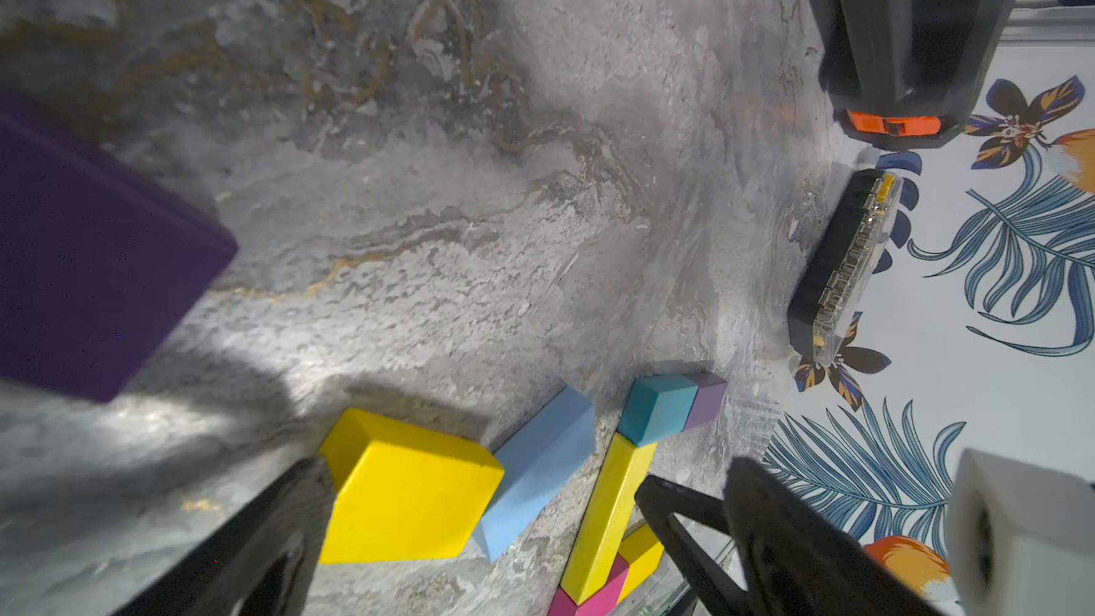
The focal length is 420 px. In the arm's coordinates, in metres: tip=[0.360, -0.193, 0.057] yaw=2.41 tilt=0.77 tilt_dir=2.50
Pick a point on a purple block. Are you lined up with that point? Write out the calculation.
Purple block: at (77, 260)
Where the gripper would land, going straight down: (423, 382)
Offset right in the picture ≈ -0.055 m
Offset up in the picture ≈ 0.060 m
Picture right, in the arm's axes = (cos(yaw), sin(yaw)) = (cos(2.41), sin(2.41)) = (-0.744, 0.668)
Picture up, in the arm's axes = (-sin(yaw), cos(yaw)) = (-0.668, -0.744)
Move = offset right × picture right + offset up × picture up = -0.055 × (-0.744, 0.668) + 0.060 × (-0.668, -0.744) = (0.001, -0.081) m
New position = tip + move = (0.360, -0.193) + (0.001, -0.081) = (0.361, -0.274) m
Length of the move = √(0.001² + (-0.081)²) = 0.081 m
Lined up (within 0.02 m)? 0.081 ≥ 0.02, so no
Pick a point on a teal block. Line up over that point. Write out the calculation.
Teal block: at (659, 398)
Where the gripper would land, going straight down: (423, 382)
Offset right in the picture ≈ 0.124 m
Offset up in the picture ≈ -0.073 m
Picture right, in the arm's axes = (cos(yaw), sin(yaw)) = (cos(2.41), sin(2.41)) = (-0.744, 0.668)
Picture up, in the arm's axes = (-sin(yaw), cos(yaw)) = (-0.668, -0.744)
Move = offset right × picture right + offset up × picture up = 0.124 × (-0.744, 0.668) + (-0.073) × (-0.668, -0.744) = (-0.043, 0.137) m
New position = tip + move = (0.360, -0.193) + (-0.043, 0.137) = (0.317, -0.056) m
Length of the move = √((-0.043)² + 0.137²) = 0.144 m
Lined up before the move (within 0.02 m)? 0.144 ≥ 0.02, so no
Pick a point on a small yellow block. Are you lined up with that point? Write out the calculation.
Small yellow block: at (643, 551)
Where the gripper would land, going straight down: (423, 382)
Offset right in the picture ≈ 0.140 m
Offset up in the picture ≈ -0.209 m
Picture right, in the arm's axes = (cos(yaw), sin(yaw)) = (cos(2.41), sin(2.41)) = (-0.744, 0.668)
Picture up, in the arm's axes = (-sin(yaw), cos(yaw)) = (-0.668, -0.744)
Move = offset right × picture right + offset up × picture up = 0.140 × (-0.744, 0.668) + (-0.209) × (-0.668, -0.744) = (0.035, 0.249) m
New position = tip + move = (0.360, -0.193) + (0.035, 0.249) = (0.395, 0.056) m
Length of the move = √(0.035² + 0.249²) = 0.251 m
Lined up (within 0.02 m)? 0.251 ≥ 0.02, so no
